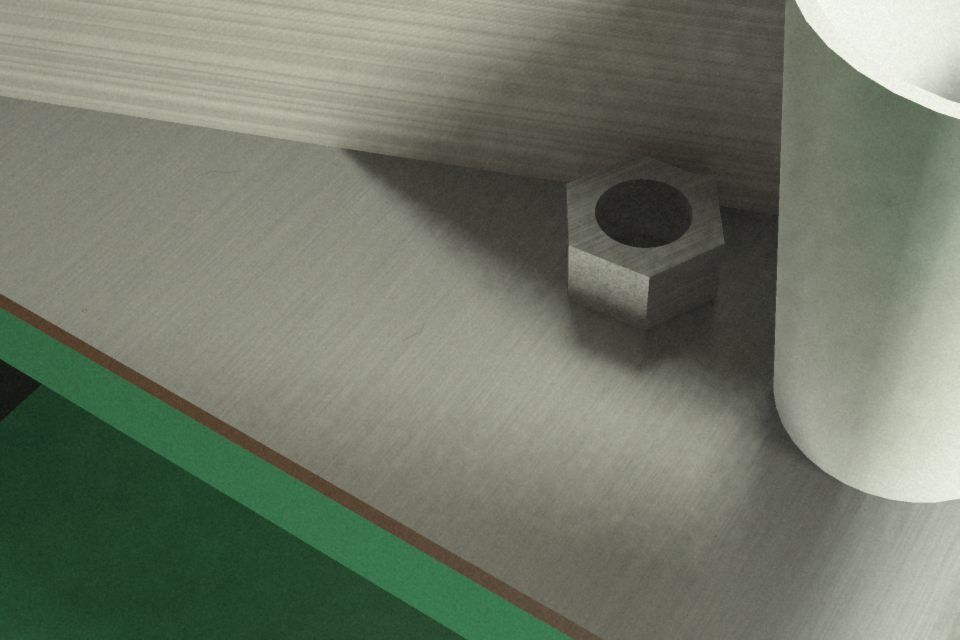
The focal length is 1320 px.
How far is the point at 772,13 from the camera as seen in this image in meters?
0.262

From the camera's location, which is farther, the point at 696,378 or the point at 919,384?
the point at 696,378

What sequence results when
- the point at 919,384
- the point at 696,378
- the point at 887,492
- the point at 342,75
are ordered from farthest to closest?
the point at 342,75 > the point at 696,378 > the point at 887,492 > the point at 919,384

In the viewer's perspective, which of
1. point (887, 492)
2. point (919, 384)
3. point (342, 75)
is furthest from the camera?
point (342, 75)

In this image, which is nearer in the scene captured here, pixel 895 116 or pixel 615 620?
pixel 895 116

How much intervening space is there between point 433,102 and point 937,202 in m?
0.144

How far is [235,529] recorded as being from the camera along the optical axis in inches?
39.46

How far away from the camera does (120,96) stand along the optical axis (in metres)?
0.329

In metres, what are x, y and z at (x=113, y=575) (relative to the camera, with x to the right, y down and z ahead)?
(-0.272, 0.189, 0.980)

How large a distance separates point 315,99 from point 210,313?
0.195 ft

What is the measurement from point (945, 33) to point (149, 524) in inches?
34.19

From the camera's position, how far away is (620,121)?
29.3cm

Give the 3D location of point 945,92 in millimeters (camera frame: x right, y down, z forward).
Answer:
(85, -42, 242)

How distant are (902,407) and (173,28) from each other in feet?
0.604

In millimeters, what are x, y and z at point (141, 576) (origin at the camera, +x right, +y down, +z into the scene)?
(-250, 190, 979)

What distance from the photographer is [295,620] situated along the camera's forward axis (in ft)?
3.118

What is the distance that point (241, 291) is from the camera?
0.292 metres

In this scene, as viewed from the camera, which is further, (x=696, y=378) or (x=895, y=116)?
(x=696, y=378)

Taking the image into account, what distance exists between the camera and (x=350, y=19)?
0.291 m

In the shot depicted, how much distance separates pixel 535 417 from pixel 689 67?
80 millimetres

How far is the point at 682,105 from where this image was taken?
0.285 meters

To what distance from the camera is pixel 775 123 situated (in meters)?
0.282

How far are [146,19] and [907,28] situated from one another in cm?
17.1
